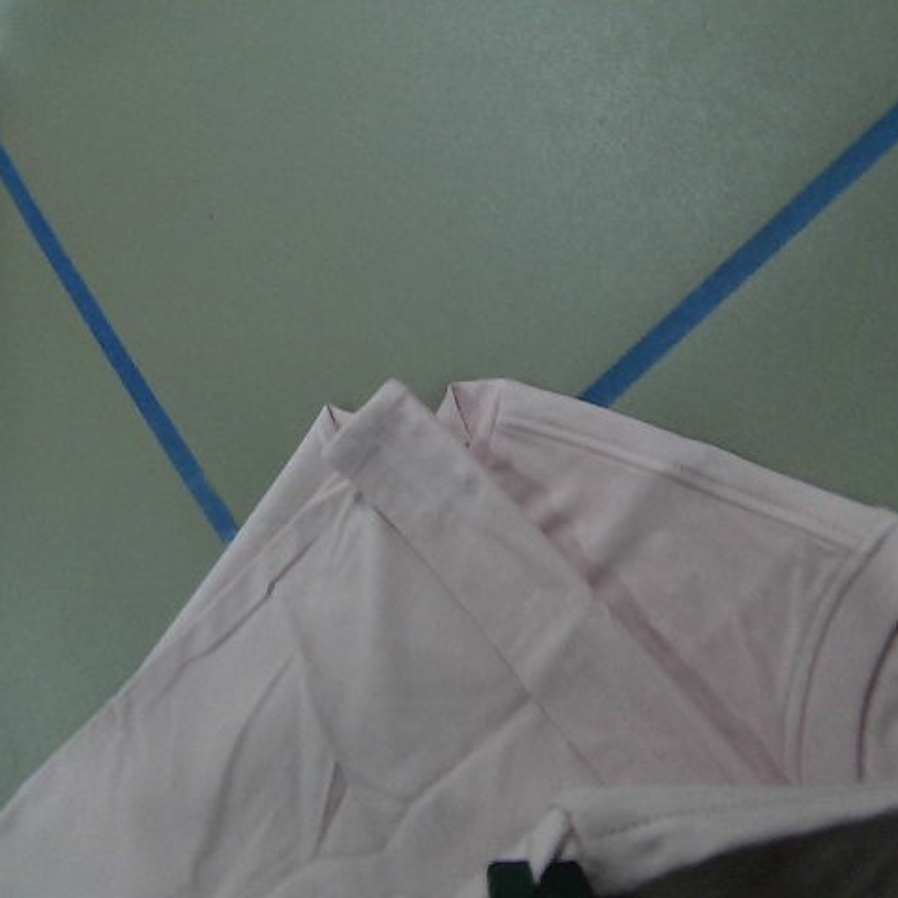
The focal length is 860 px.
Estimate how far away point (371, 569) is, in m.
0.317
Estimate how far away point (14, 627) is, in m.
0.381
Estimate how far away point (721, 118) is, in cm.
29.4
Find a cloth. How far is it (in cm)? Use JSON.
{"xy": [506, 599], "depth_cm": 29.4}
